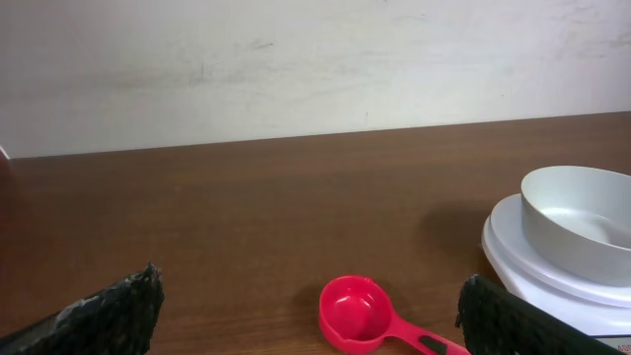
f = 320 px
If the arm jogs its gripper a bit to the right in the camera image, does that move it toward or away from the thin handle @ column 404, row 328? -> toward
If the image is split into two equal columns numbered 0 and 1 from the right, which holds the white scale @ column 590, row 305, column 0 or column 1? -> column 0
